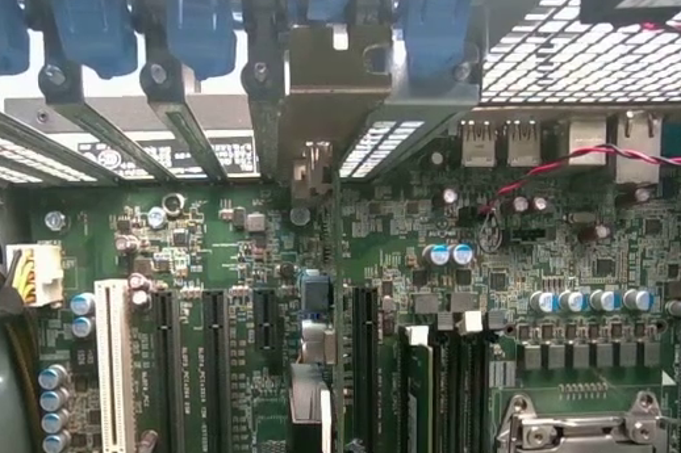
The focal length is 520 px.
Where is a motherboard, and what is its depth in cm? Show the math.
Position in the image: (491, 339)
Edge pixels: (39, 314), (680, 363)
Size in pixels = sqrt((680 - 39)**2 + (363 - 314)**2) = 643 px
Physical size ~ 27.4 cm
Depth = focal length * physical size / size in pixels = 520 * 27.4 / 643 = 22.2 cm
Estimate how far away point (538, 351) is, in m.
0.218
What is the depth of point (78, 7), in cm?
8.6
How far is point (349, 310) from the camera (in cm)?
21.5
